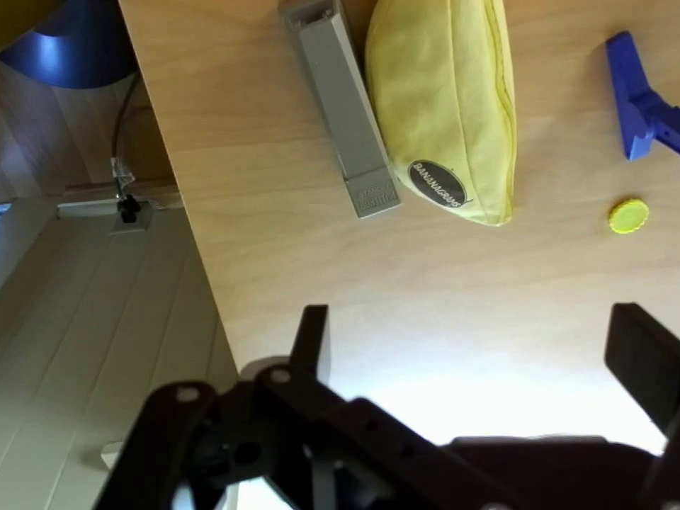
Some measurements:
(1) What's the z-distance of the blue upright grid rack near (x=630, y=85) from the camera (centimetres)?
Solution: That's 33.8 cm.
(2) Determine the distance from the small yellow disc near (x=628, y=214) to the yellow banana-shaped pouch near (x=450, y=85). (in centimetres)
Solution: Estimated: 22.3 cm.
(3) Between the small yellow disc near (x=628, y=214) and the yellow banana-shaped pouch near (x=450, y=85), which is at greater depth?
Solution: The small yellow disc is further away.
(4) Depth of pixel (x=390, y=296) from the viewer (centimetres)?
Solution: It's roughly 46.1 cm from the lens.
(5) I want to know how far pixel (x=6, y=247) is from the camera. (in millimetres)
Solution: It's roughly 1067 mm from the lens.
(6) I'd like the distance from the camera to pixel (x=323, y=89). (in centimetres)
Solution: 30.2 cm or so.
